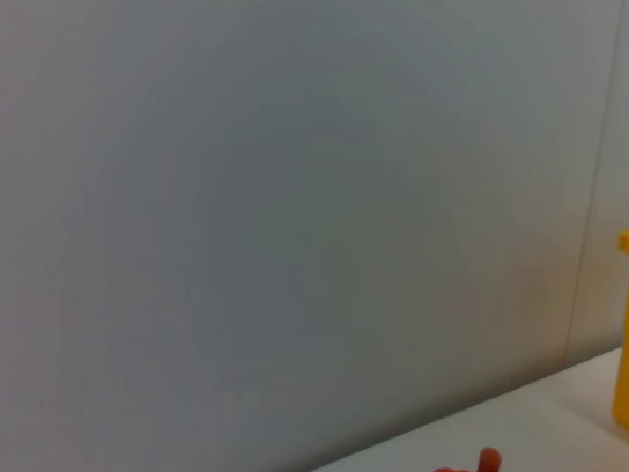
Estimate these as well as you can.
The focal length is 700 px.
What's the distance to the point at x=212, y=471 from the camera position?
0.356m.
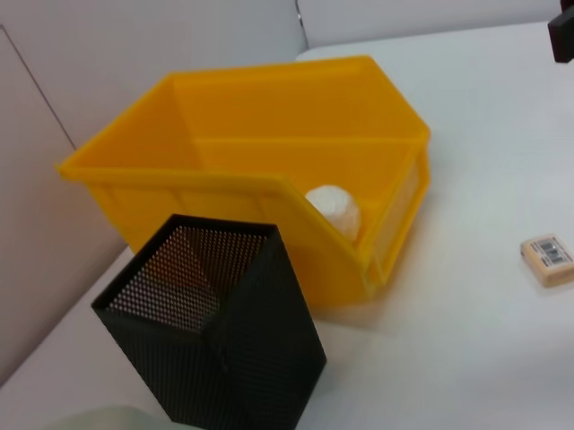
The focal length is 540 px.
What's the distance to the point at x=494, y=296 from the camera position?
0.339m.
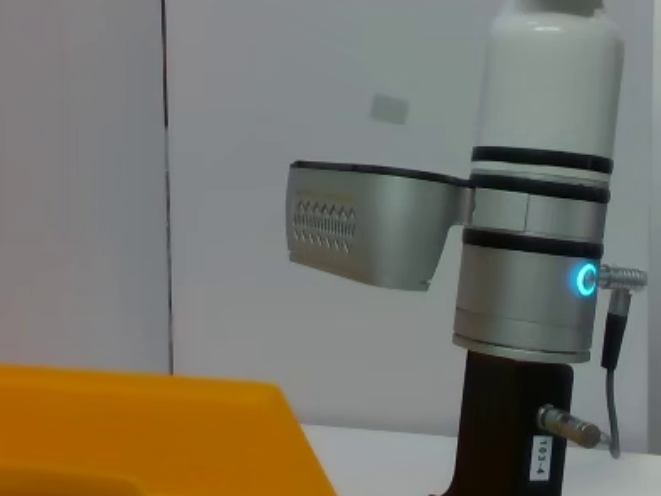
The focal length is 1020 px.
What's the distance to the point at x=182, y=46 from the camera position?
0.874m.
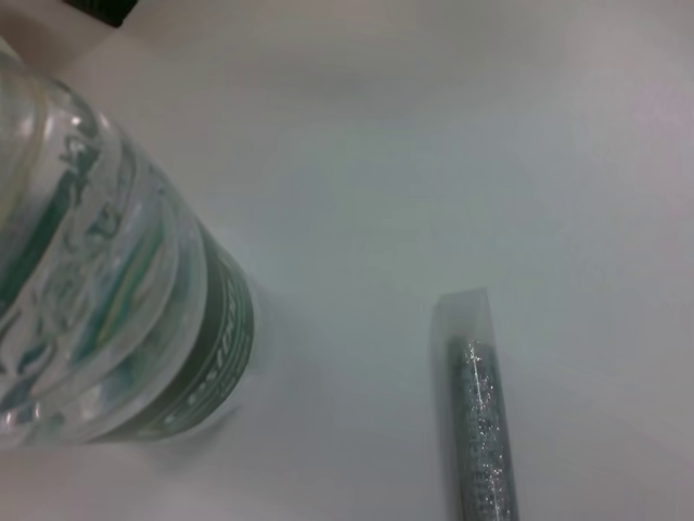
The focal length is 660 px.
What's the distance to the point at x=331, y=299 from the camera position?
0.210m.
